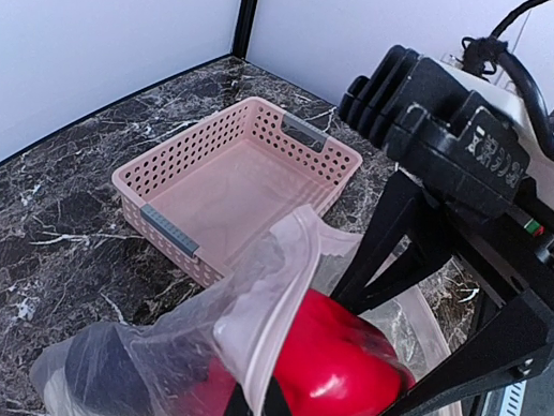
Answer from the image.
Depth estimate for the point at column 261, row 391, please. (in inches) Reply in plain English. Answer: In camera coordinates, the point at column 261, row 391 has a depth of 3.1 inches.
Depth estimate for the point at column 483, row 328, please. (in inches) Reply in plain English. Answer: In camera coordinates, the point at column 483, row 328 has a depth of 4.3 inches.
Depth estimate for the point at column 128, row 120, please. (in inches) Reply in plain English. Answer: In camera coordinates, the point at column 128, row 120 has a depth of 23.5 inches.
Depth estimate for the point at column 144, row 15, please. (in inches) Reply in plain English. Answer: In camera coordinates, the point at column 144, row 15 has a depth of 23.1 inches.
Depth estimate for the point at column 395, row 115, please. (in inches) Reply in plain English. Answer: In camera coordinates, the point at column 395, row 115 has a depth of 2.9 inches.
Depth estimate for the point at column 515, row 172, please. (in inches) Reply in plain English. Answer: In camera coordinates, the point at column 515, row 172 has a depth of 3.3 inches.
